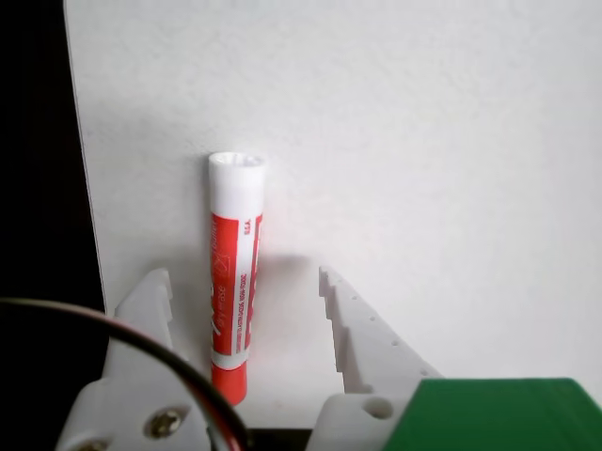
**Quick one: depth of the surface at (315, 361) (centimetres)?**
17 centimetres

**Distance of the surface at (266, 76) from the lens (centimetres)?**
12 centimetres

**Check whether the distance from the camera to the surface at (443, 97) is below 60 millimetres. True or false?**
false

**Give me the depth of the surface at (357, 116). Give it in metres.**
0.12 metres

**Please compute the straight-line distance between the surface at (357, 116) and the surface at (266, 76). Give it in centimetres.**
4 centimetres

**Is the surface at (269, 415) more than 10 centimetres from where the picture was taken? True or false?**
true

